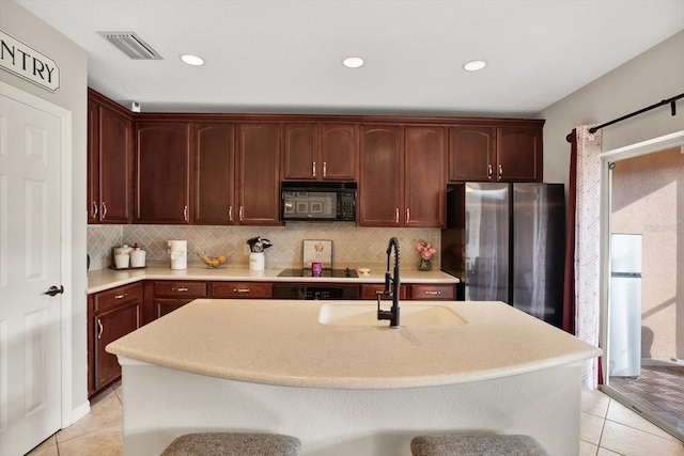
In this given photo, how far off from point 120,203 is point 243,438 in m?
2.78

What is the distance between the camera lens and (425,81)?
2789 mm

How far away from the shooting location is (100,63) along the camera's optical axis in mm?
2523

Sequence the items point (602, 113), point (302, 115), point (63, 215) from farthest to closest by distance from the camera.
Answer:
point (302, 115) → point (602, 113) → point (63, 215)

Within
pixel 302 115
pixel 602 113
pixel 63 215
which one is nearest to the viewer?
pixel 63 215

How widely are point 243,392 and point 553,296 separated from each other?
2761mm

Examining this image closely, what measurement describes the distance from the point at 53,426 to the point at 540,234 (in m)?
3.77

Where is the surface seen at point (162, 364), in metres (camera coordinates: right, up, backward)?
(-0.56, -0.43, -1.09)

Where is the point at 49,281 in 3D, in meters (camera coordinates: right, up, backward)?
(-1.77, -0.32, -2.09)

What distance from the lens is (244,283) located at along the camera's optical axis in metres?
3.10

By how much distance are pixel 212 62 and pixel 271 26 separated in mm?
697

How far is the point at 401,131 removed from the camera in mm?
3420

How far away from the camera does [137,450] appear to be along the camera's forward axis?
128cm

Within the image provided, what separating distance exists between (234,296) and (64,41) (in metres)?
2.16

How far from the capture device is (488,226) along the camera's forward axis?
2945mm

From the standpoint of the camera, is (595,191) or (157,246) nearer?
(595,191)

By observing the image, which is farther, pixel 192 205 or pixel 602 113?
pixel 192 205

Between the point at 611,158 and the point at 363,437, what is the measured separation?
280 centimetres

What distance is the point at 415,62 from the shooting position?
2.46 m

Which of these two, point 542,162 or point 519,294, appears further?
point 542,162

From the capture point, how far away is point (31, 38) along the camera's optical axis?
76.4 inches

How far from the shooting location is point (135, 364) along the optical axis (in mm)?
1271

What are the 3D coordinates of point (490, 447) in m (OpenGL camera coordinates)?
(0.47, -0.69, -1.08)
